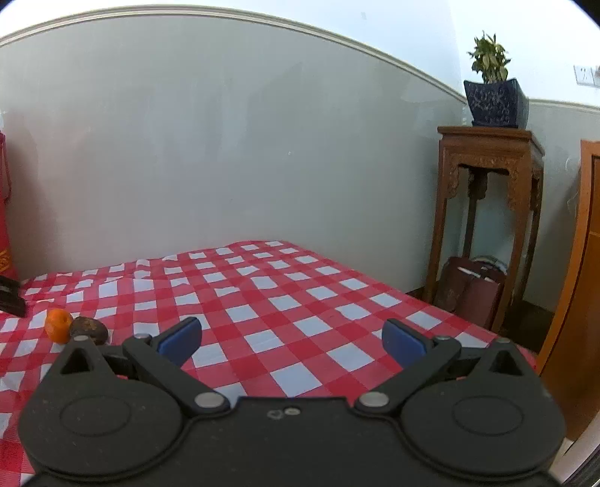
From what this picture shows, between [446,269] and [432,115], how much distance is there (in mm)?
552

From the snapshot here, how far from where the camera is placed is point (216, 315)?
0.311m

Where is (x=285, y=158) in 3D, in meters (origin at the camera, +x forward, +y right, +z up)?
(0.613, -0.017, 0.218)

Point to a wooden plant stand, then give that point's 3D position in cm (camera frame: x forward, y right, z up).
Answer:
(519, 228), at (56.9, 61.2, 7.0)

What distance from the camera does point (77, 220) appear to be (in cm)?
42.3

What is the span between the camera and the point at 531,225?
0.732 m

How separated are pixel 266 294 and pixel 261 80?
473 millimetres

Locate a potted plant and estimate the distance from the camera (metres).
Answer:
(493, 94), 0.570 metres

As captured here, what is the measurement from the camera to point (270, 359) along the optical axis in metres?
0.237

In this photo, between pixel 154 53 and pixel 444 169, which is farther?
pixel 444 169

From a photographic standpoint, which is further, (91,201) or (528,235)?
(528,235)

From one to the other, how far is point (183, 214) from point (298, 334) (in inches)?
14.95

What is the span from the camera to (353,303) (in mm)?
337

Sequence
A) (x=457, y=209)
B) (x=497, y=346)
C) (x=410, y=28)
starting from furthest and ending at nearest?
1. (x=457, y=209)
2. (x=410, y=28)
3. (x=497, y=346)

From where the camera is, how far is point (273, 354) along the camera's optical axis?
0.798ft

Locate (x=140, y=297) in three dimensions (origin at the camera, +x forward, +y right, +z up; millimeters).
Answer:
(342, -210, -59)

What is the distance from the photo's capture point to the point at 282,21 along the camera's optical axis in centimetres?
51.0

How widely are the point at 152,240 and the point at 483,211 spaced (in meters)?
1.207

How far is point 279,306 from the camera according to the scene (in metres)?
0.334
